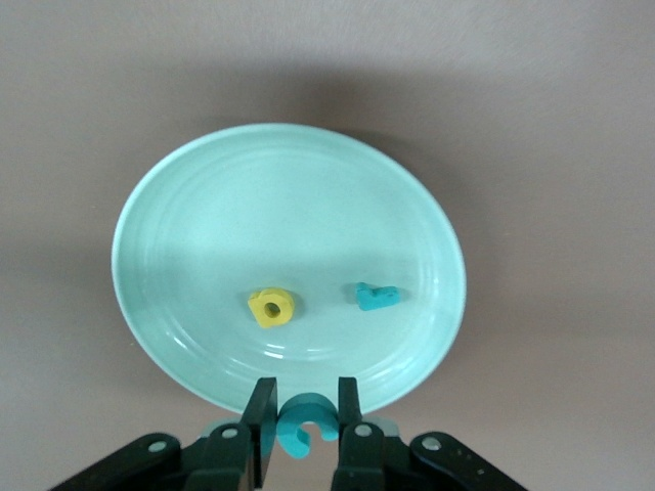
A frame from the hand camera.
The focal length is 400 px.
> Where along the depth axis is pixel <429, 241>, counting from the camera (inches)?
8.5 in
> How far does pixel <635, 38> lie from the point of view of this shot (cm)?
18.0 cm
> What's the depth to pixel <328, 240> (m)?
0.228 m
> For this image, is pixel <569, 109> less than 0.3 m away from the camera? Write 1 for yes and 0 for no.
1
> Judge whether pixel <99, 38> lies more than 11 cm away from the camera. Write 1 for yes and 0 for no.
1
